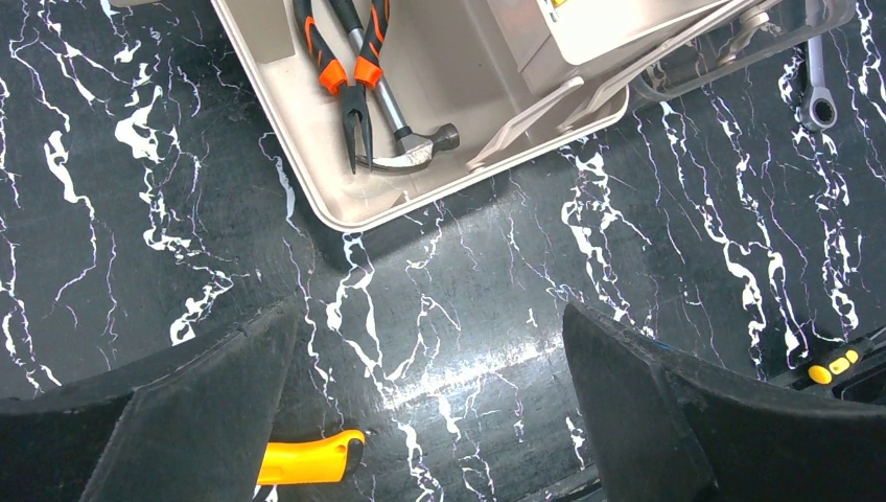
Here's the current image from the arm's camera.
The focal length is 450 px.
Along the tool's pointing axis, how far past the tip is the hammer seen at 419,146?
206 mm
